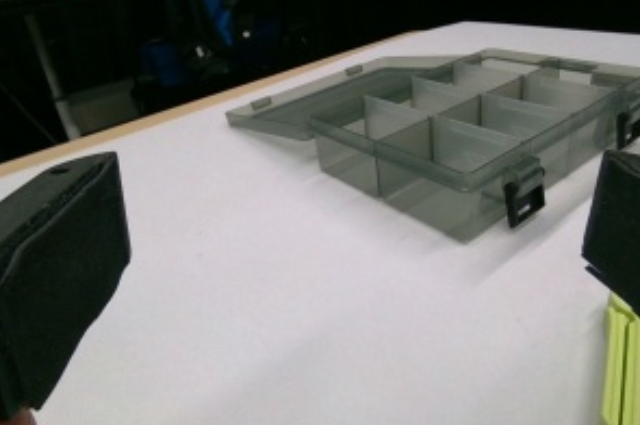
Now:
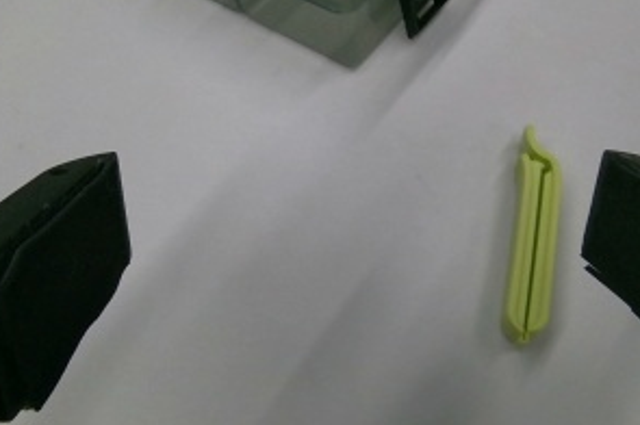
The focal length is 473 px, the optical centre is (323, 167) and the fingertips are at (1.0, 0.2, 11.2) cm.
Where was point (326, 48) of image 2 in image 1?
[445, 226]
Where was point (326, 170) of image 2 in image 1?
[439, 305]
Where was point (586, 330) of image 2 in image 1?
out of view
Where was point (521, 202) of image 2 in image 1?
[609, 342]
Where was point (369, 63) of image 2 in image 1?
[478, 241]
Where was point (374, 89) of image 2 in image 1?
[481, 258]
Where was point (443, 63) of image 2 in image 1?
[539, 248]
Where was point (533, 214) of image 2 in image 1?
[620, 350]
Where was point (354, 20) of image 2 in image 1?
[471, 207]
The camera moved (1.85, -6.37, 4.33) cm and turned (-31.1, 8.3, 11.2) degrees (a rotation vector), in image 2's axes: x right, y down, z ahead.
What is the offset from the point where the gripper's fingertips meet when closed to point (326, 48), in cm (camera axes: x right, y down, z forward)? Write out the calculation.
Same point in image 1: (445, 226)
Lens distortion: small
Without the rotation = (445, 226) rotated by (31.1, -8.3, -11.2) degrees = (364, -61)
Disparity in y = -61 - 48 = -109 px
Pixels from centre = -61 - 167 = -228 px
Depth = (focal length * move down - pixels from centre * move ahead) / disparity = (473 * (-6.37) - (-228) * 4.33) / (-109) = (-3013.01 - (-987.24)) / (-109) = -2025.77 / (-109) = 18.6 cm
Right of the camera = (x - centre x) * depth / focal length = (326 - 323) * 18.6 / 473 = 0.1 cm
Down from the camera = (y - centre y) * depth / focal length = (48 - 167) * 18.6 / 473 = -4.7 cm
Offset = (right, down, depth) - fingertips = (0.1, -4.7, 18.6) - (1.0, 0.2, 11.2) = (-0.9, -4.9, 7.4) cm
If I closed now, would that point be between the fingertips? no
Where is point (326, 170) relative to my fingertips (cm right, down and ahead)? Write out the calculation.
Same point in image 1: (439, 305)
Lens distortion: small
Without the rotation = (439, 305) rotated by (31.1, -8.3, -11.2) degrees = (366, 25)
Disparity in y = 25 - 170 = -145 px
Pixels from centre = 25 - 167 = -142 px
Depth = (focal length * move down - pixels from centre * move ahead) / disparity = (473 * (-6.37) - (-142) * 4.33) / (-145) = (-3013.01 - (-614.86)) / (-145) = -2398.15 / (-145) = 16.5 cm
Right of the camera = (x - centre x) * depth / focal length = (326 - 323) * 16.5 / 473 = 0.1 cm
Down from the camera = (y - centre y) * depth / focal length = (170 - 167) * 16.5 / 473 = 0.1 cm
Offset = (right, down, depth) - fingertips = (0.1, 0.1, 16.5) - (1.0, 0.2, 11.2) = (-0.9, -0.1, 5.3) cm
If I closed now, would that point be between the fingertips? no
